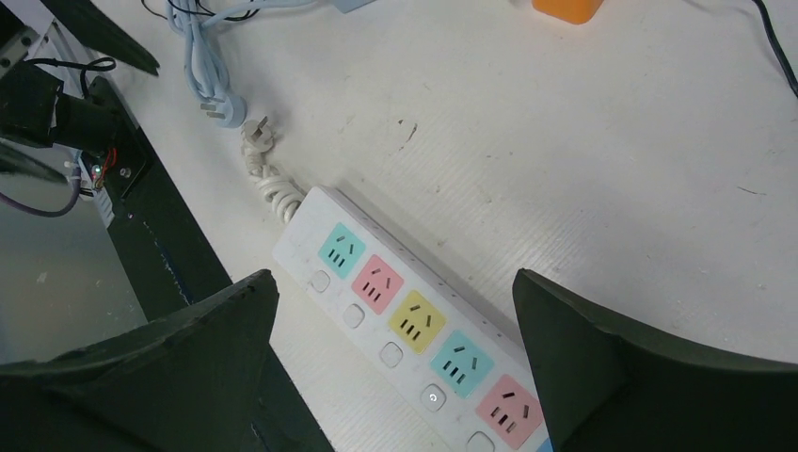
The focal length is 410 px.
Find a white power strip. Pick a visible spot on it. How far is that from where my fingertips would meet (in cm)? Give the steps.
Where the fingertips would meet: at (396, 278), depth ≈ 14.9 cm
White power strip: at (455, 367), depth ≈ 27.2 cm
Ahead = object depth − fingertip depth = 27.2 − 14.9 = 12.3 cm
Right of the fingertips ≈ 3.9 cm
Down from the fingertips ≈ 7.5 cm
Straight-line distance = √(ahead² + right² + down²) = √(12.3² + 3.9² + 7.5²) = 14.9 cm
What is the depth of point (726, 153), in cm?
24.1
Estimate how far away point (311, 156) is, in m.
0.38
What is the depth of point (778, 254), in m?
0.23
